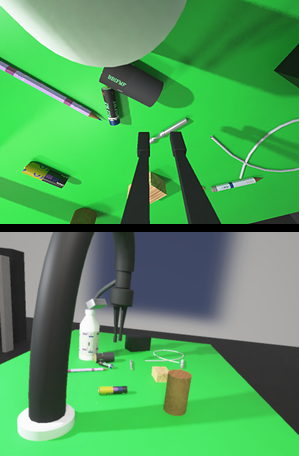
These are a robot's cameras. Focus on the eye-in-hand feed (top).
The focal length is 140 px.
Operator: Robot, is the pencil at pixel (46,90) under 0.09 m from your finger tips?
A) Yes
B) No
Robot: B) No
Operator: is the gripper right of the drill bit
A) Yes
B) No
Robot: B) No
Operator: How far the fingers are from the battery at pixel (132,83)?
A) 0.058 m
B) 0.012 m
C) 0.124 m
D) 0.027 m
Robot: A) 0.058 m
